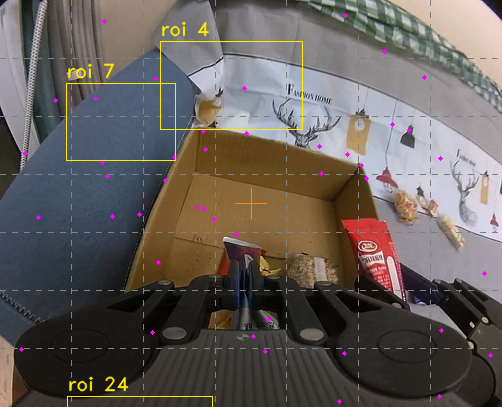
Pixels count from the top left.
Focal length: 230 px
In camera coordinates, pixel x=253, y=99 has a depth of fifty-two centimetres.
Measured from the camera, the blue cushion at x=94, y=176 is twenty-two centimetres away.
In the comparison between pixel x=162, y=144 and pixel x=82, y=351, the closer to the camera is pixel x=82, y=351.
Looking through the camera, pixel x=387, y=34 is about thirty-seven centimetres away.
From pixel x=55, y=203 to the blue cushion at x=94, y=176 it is six centimetres.
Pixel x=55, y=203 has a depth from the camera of eighteen centimetres.
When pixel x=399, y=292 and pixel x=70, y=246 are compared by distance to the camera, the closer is pixel x=399, y=292.
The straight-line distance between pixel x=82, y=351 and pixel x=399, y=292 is twenty centimetres.
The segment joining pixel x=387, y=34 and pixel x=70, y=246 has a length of seventy-three centimetres.
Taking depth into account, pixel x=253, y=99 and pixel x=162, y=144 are thirty centimetres apart.
